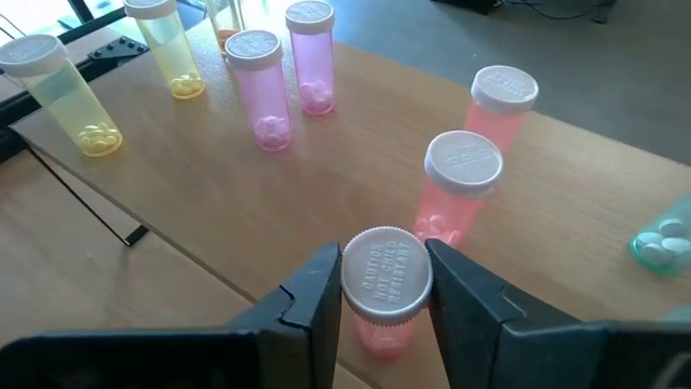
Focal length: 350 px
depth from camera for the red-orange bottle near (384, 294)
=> Around 0.089 m
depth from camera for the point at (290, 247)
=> Around 0.168 m
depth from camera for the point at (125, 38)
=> Around 0.506 m
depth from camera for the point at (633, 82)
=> Around 1.911 m
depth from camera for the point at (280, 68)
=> Around 0.172 m
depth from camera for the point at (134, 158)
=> Around 0.202 m
